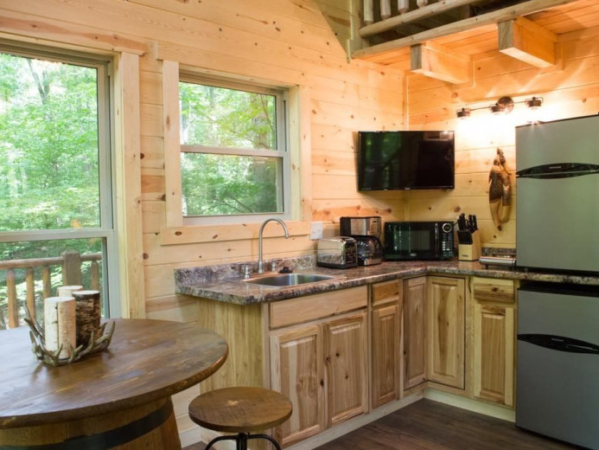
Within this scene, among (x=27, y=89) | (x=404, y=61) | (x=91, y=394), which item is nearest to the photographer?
(x=91, y=394)

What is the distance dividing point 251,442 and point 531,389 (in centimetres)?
160

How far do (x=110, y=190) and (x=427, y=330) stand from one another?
86.5 inches

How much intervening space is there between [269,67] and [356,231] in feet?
4.02

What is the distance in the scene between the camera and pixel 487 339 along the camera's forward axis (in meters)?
3.23

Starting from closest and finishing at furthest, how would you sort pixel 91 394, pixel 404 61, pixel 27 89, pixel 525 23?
1. pixel 91 394
2. pixel 27 89
3. pixel 525 23
4. pixel 404 61

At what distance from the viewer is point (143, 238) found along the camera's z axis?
8.91 feet

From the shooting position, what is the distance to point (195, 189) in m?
3.06

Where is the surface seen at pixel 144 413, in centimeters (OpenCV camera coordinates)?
(-44, 54, 149)

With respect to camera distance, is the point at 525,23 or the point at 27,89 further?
the point at 525,23

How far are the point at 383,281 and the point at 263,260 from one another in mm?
744

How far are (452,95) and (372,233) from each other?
1339 millimetres

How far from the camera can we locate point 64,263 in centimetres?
257

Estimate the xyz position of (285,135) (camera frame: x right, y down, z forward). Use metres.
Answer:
(-0.09, -0.60, 3.50)

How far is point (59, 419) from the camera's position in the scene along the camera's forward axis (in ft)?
3.89

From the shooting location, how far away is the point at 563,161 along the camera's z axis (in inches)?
113

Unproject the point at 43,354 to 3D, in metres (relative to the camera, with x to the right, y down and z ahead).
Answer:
(-0.75, 0.38, 1.52)

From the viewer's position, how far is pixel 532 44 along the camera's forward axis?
318 cm

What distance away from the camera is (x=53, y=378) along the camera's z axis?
1.40 meters

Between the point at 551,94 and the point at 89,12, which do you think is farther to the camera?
the point at 551,94

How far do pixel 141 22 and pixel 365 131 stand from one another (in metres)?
1.79

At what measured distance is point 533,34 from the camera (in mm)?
3191

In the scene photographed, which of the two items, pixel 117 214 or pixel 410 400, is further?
pixel 410 400
